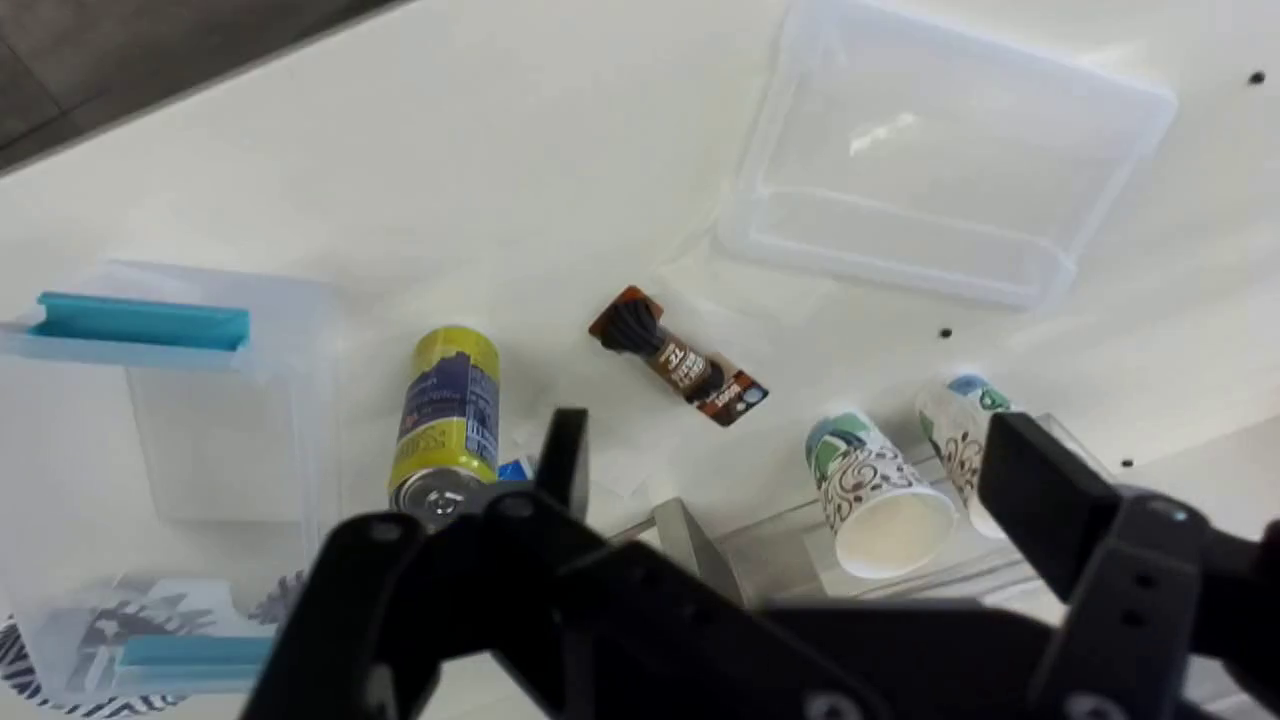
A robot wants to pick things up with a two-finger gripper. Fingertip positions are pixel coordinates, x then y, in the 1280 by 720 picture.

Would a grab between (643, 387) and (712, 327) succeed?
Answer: Yes

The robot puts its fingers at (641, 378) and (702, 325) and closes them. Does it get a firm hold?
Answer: Yes

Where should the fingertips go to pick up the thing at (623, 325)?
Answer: [[638, 368], [690, 324]]

